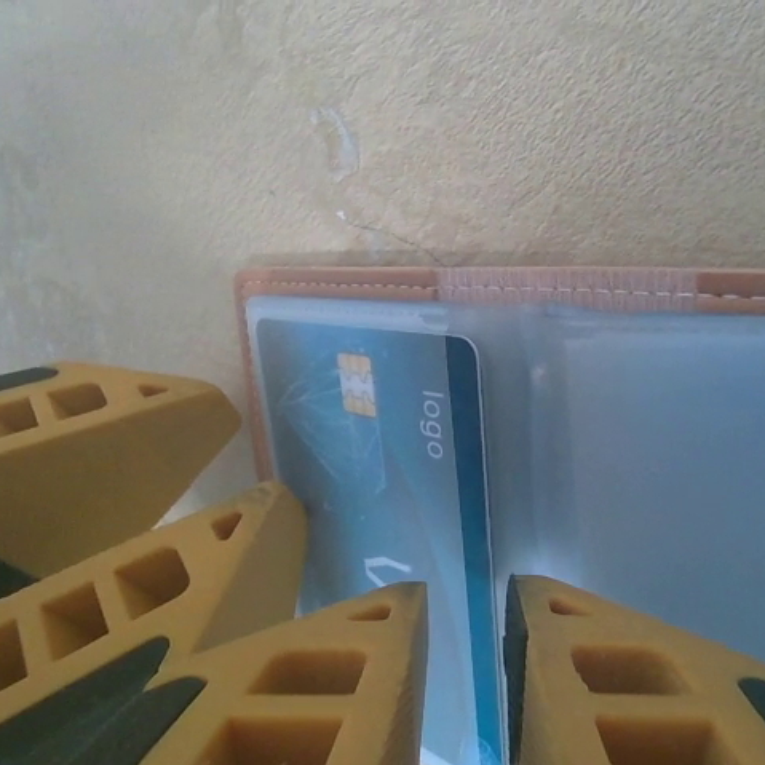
Left or right: which direction should I push the card holder near x=761, y=479 to close its gap with the photo's centre line?
=> Left
A hand reaching in from which edge of the photo is less likely to knock the card holder near x=761, y=479, left or right?
=> Left
